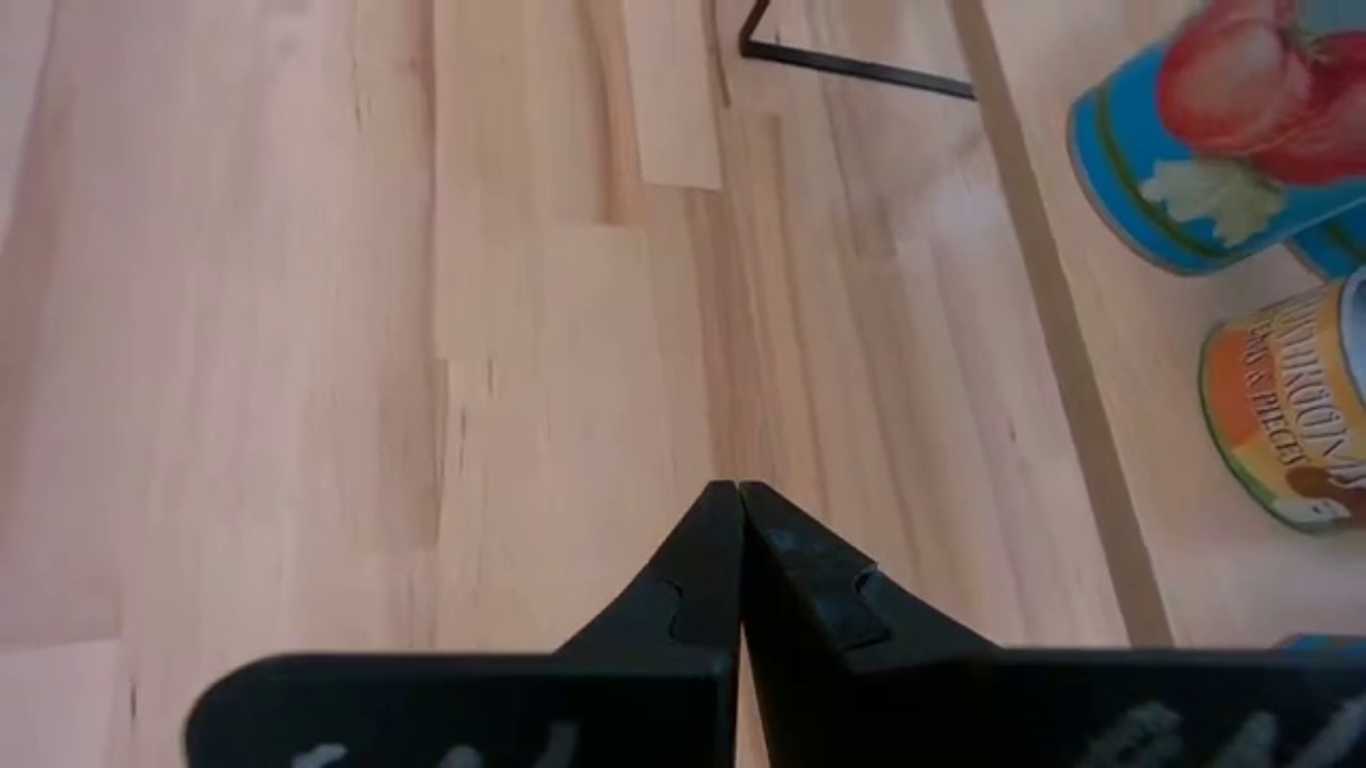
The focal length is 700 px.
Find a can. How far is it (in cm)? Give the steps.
Pixel: (1283, 359)
Opposite edges: (1282, 304), (1282, 519)
Apparent span = 519 - 304 = 215 px
Actual span ≈ 5.5 cm
Distance from the camera = focal length * actual span / apparent span = 700 * 5.5 / 215 = 17.9 cm
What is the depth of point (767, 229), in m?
0.344
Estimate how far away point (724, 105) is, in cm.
36.1
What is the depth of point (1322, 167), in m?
0.160
